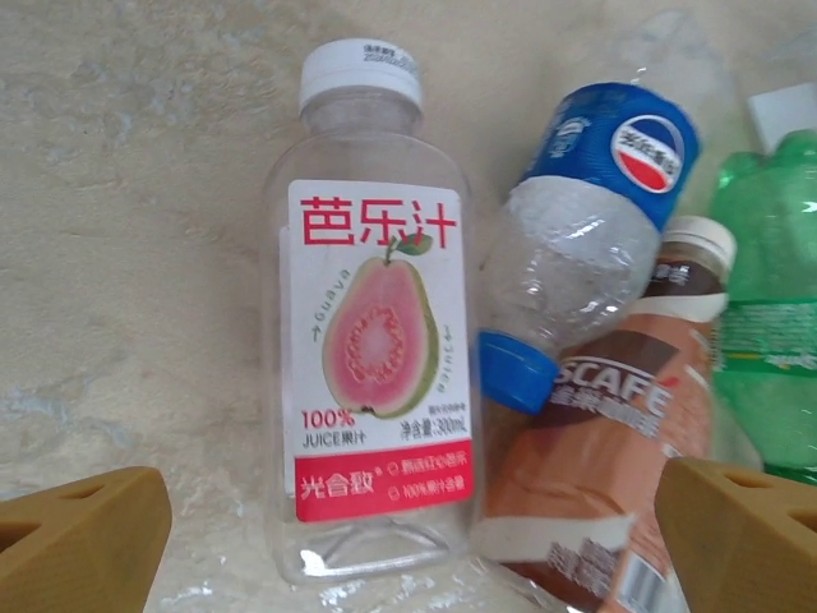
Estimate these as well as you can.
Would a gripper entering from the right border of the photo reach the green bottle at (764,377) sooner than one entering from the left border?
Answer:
Yes.
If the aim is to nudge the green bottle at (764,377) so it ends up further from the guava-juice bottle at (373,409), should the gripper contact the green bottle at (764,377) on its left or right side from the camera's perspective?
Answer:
Left.
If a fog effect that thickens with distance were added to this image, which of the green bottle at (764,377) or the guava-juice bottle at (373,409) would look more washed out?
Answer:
The green bottle.
